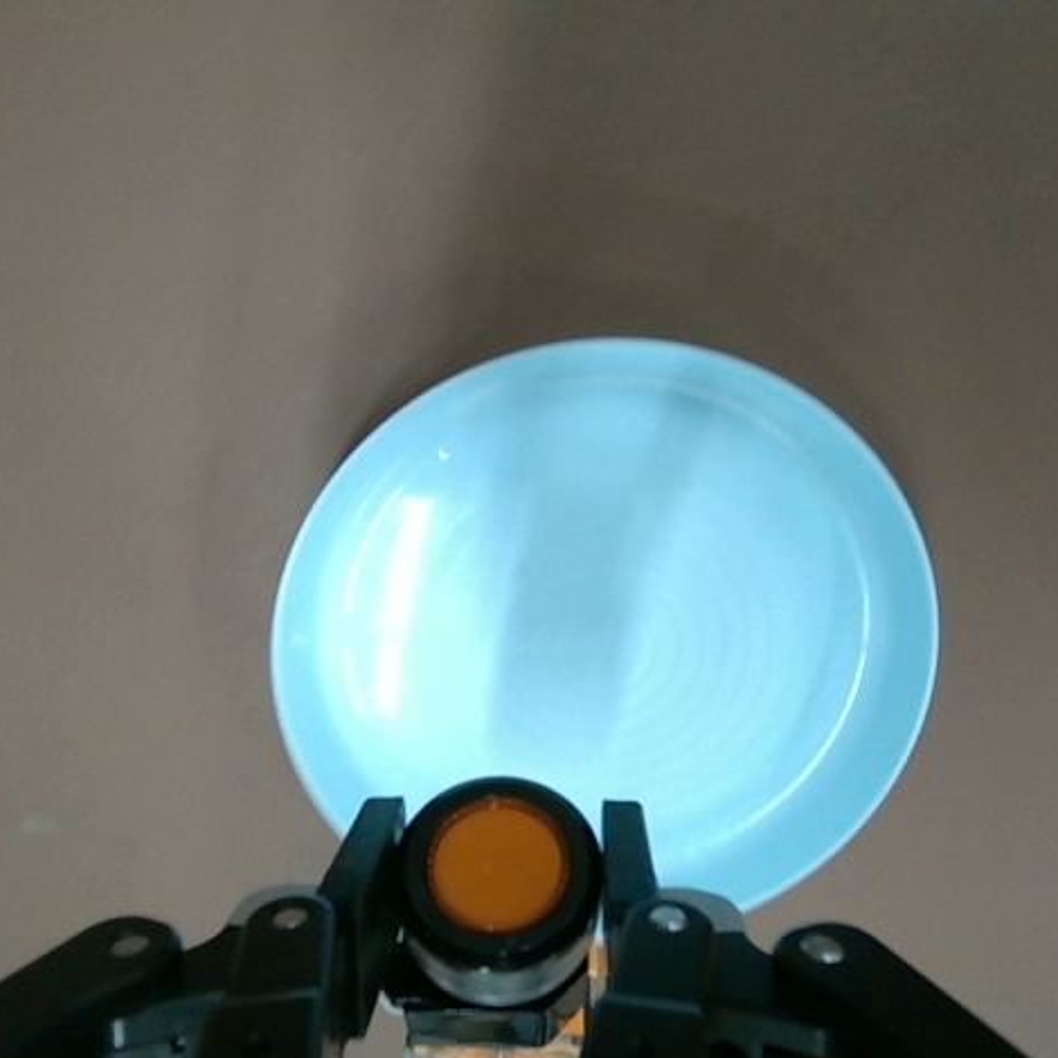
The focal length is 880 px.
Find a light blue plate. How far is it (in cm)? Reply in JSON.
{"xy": [615, 568], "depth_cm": 24.7}
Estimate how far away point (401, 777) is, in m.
0.264
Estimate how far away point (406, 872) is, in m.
0.137
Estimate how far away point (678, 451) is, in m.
0.234
